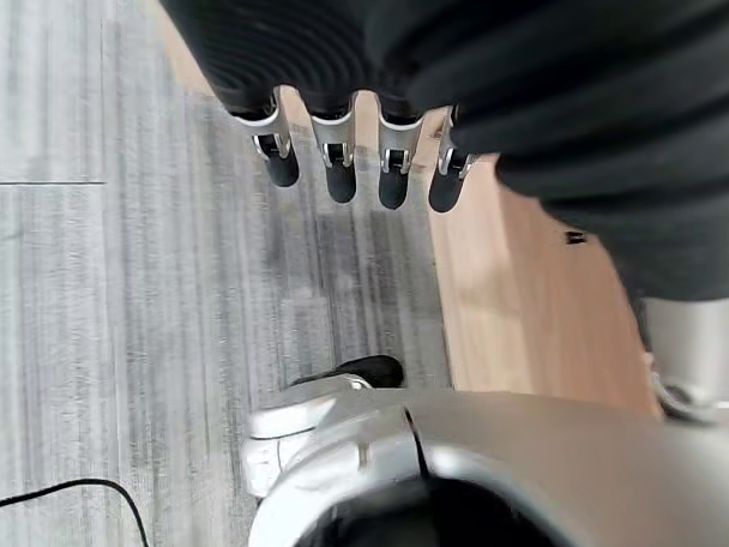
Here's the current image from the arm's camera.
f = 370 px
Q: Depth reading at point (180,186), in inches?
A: 23.2
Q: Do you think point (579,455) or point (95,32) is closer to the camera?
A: point (579,455)
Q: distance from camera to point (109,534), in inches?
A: 19.4
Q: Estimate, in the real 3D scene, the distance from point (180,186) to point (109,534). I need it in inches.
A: 19.6
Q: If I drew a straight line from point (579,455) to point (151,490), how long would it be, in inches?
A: 23.9
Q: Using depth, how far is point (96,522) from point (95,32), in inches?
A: 28.5
